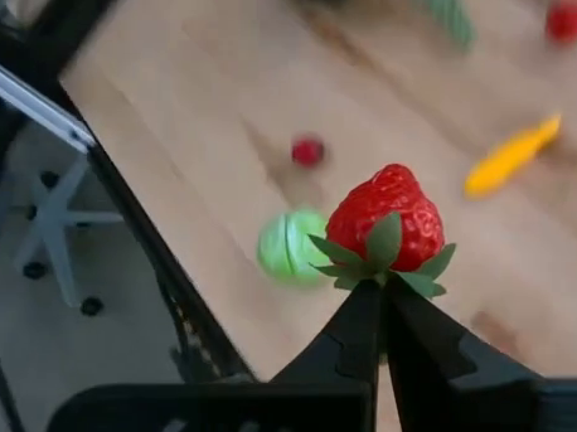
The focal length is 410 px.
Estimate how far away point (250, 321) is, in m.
0.304
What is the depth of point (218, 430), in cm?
3.6
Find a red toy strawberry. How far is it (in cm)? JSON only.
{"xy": [384, 241], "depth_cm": 10.6}
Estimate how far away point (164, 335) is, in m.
1.362
